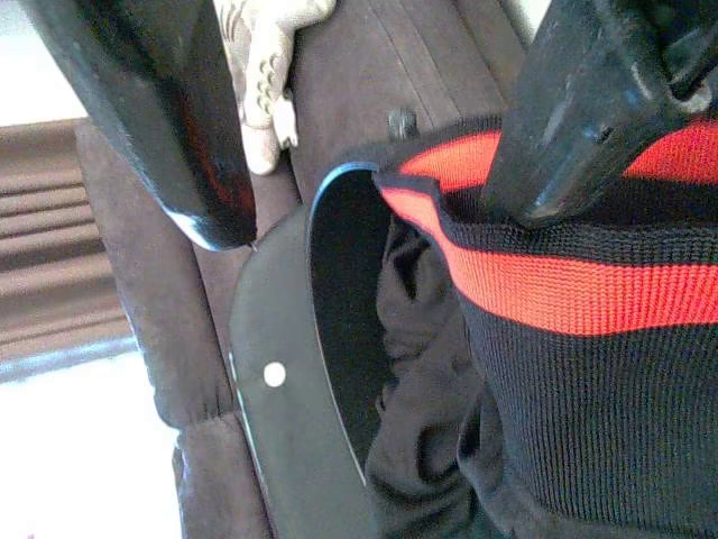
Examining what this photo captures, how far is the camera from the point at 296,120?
89.9cm

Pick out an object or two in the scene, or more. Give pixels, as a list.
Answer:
- red band (562, 291)

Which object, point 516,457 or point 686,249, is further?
point 516,457

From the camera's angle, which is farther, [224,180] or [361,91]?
[361,91]

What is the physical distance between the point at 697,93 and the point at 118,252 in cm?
93.3

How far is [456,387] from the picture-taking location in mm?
241

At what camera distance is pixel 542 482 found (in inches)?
4.27

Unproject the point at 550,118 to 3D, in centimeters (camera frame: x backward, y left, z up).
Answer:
(-6.4, -2.7, 2.2)

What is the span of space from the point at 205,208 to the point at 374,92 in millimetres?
650

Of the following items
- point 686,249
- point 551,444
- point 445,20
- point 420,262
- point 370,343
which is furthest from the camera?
point 445,20

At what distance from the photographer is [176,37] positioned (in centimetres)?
6.1

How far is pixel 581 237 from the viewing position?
0.256 ft

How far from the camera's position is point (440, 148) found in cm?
12.7

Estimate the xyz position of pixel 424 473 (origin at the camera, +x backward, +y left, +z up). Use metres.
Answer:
(-0.246, -0.035, -0.108)

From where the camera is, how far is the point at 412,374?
254 millimetres

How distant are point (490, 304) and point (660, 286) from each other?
30 millimetres

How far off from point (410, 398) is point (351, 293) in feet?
0.334

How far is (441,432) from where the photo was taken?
24.5 centimetres
